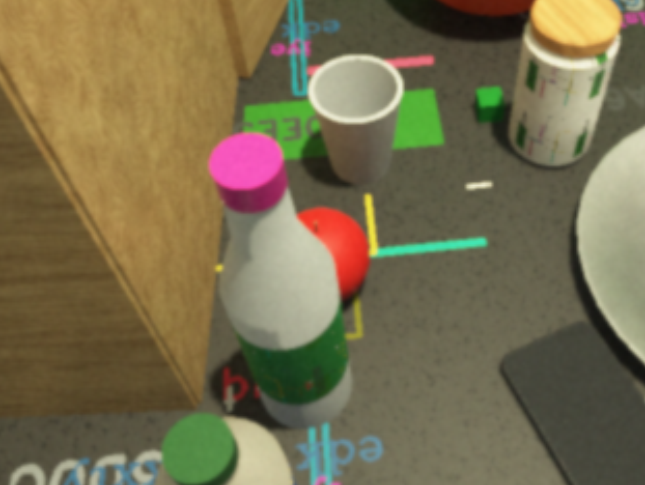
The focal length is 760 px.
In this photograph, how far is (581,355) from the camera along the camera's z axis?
0.492m

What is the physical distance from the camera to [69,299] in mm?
388

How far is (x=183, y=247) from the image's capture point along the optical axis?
479 mm

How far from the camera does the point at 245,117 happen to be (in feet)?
2.130

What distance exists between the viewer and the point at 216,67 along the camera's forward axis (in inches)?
23.28
